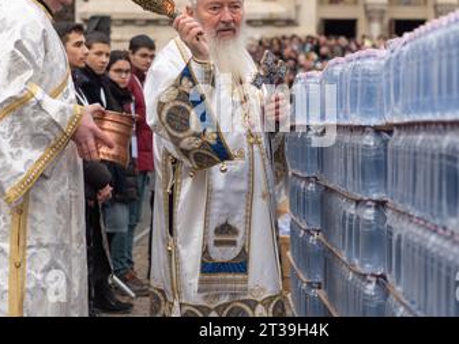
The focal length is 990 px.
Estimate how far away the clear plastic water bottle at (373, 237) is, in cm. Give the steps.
Edges: (372, 201), (371, 273)
Real size ≈ 29.9 cm
Size in pixels = √((372 − 371)² + (273 − 201)²) = 72 px
Depth = focal length × real size / size in pixels = 990 × 29.9 / 72 = 411.1 cm
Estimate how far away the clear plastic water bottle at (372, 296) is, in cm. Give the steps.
Edges: (373, 276), (373, 316)
Real size ≈ 16.5 cm
Size in pixels = 316 − 276 = 40 px
Depth = focal length × real size / size in pixels = 990 × 16.5 / 40 = 408.4 cm
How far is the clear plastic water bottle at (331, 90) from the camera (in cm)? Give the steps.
Edges: (333, 58), (329, 123)
Real size ≈ 32.3 cm
Size in pixels = √((333 − 329)² + (123 − 58)²) = 65 px
Depth = focal length × real size / size in pixels = 990 × 32.3 / 65 = 492.0 cm
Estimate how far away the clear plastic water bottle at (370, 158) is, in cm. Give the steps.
Edges: (372, 128), (371, 197)
Real size ≈ 28.8 cm
Size in pixels = √((372 − 371)² + (197 − 128)²) = 69 px
Depth = focal length × real size / size in pixels = 990 × 28.8 / 69 = 413.2 cm
